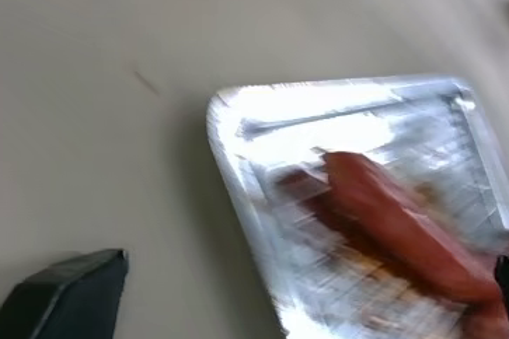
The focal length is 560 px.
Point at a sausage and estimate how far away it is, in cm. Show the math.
Pixel: (366, 194)
Edges: (388, 251), (424, 214)
Apparent span = √((424 - 388)² + (251 - 214)²) = 52 px
Real span ≈ 1.6 cm
Distance = focal length × real span / apparent span = 560 × 1.6 / 52 = 17.2 cm
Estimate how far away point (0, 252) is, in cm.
9.0
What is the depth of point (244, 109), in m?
0.141
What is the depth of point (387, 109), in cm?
21.5
